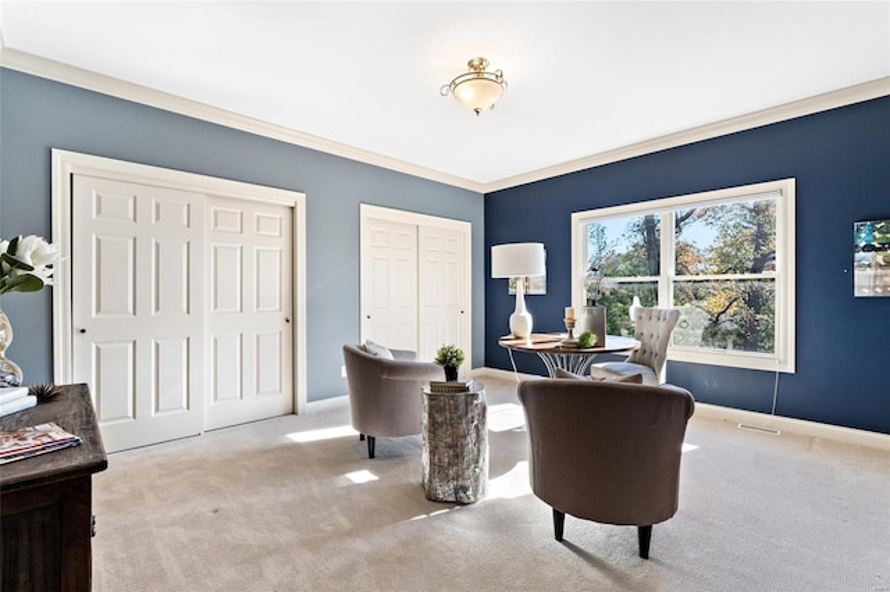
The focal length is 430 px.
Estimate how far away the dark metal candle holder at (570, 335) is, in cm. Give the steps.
Endpoints: (569, 319), (569, 347)
True size ≈ 21.7 cm
Apparent size = 347 − 319 = 28 px
Distance from the camera = focal length × true size ÷ apparent size = 430 × 21.7 ÷ 28 = 333.2 cm
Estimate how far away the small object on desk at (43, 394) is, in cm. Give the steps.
Endpoints: (29, 394), (60, 389)
True size ≈ 11.0 cm
Apparent size = √((60 − 29)² + (394 − 389)²) = 31 px
Distance from the camera = focal length × true size ÷ apparent size = 430 × 11.0 ÷ 31 = 152.6 cm
